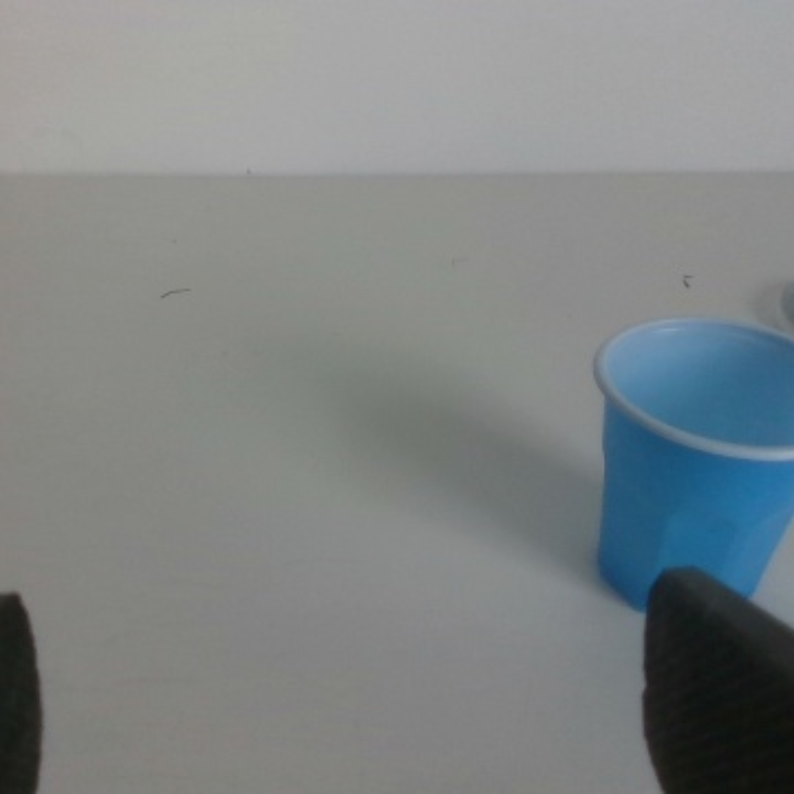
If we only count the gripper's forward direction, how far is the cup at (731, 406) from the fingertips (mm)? 205 mm
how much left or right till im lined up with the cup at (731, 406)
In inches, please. right: 5.2 in
